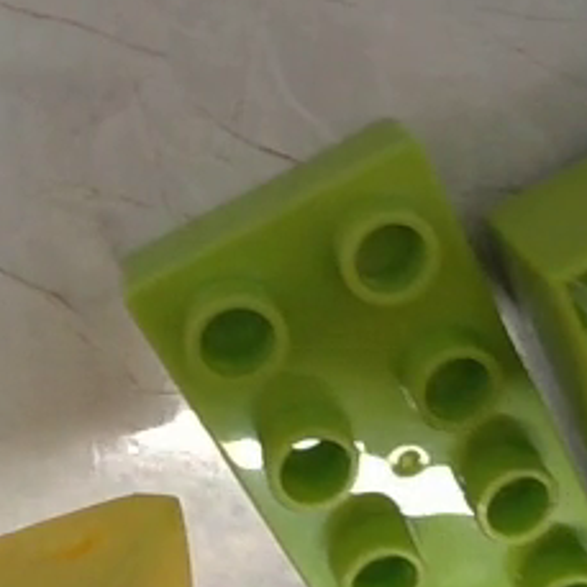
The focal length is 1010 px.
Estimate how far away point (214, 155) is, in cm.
10.1
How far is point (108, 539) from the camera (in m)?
0.08
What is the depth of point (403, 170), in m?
0.10
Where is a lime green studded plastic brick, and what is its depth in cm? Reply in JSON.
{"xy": [319, 316], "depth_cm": 9.8}
